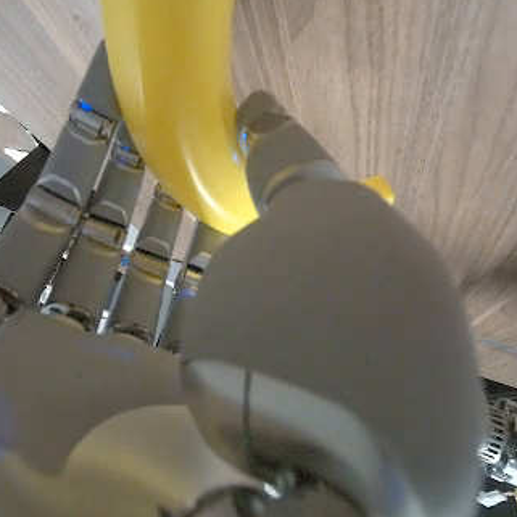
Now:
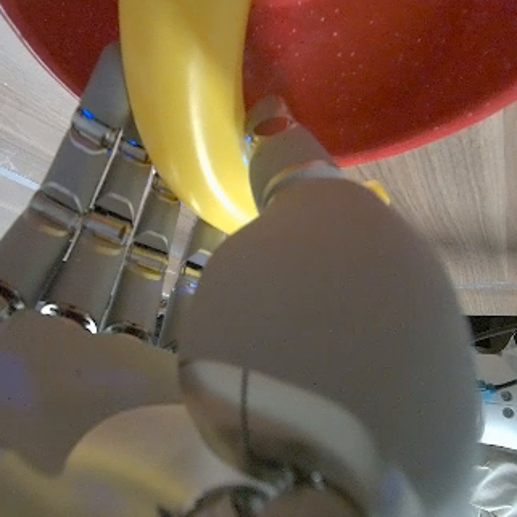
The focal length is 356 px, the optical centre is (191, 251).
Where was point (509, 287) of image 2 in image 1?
out of view
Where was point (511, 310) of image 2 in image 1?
out of view
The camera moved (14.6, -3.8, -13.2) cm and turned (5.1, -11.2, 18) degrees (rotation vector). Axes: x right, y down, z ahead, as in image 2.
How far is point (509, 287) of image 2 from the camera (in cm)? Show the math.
Match in image 1: out of view, so can't triangulate
Depth by eye ≈ 46.6 cm
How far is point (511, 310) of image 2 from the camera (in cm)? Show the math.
Match in image 1: out of view, so can't triangulate
Depth by eye ≈ 57.6 cm
